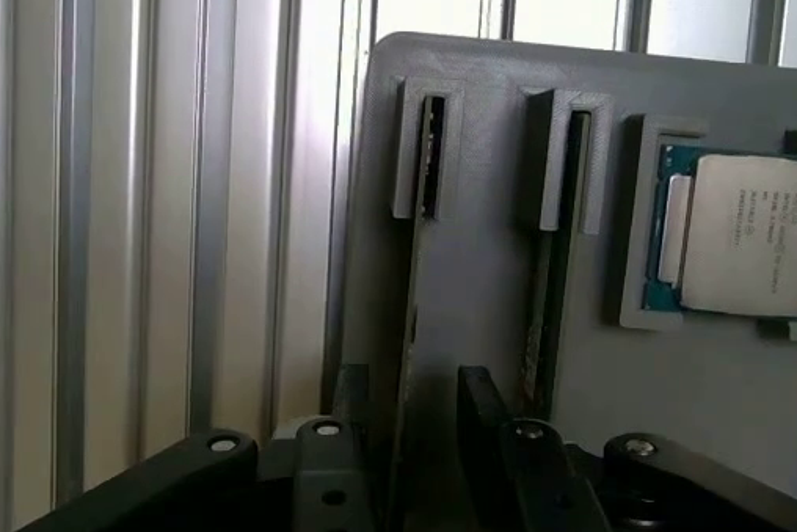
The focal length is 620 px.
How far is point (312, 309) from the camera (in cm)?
18.3
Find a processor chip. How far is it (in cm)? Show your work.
Pixel: (750, 225)
Edges: (743, 315), (756, 155)
Apparent size = √((756 − 743)² + (315 − 155)²) = 161 px
Physical size ≈ 4.2 cm
Distance from the camera = focal length × physical size ÷ apparent size = 620 × 4.2 ÷ 161 = 16.2 cm
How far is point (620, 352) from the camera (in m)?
0.177
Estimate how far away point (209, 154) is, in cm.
18.3
